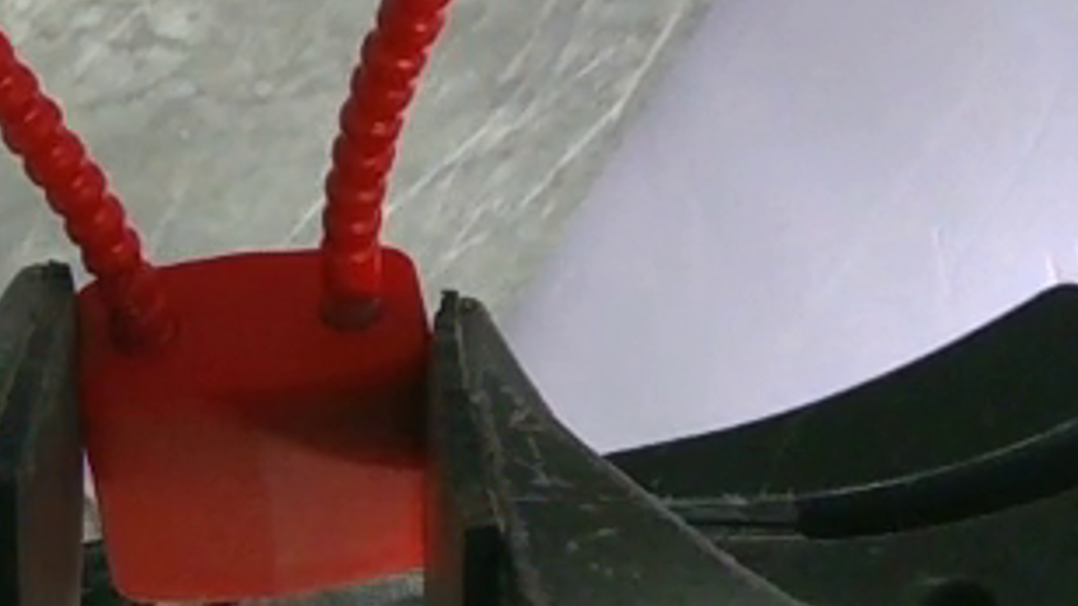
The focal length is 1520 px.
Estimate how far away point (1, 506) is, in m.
0.093
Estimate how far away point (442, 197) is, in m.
0.612
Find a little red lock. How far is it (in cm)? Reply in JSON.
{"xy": [257, 418], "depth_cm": 13.8}
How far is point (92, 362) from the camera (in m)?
0.131
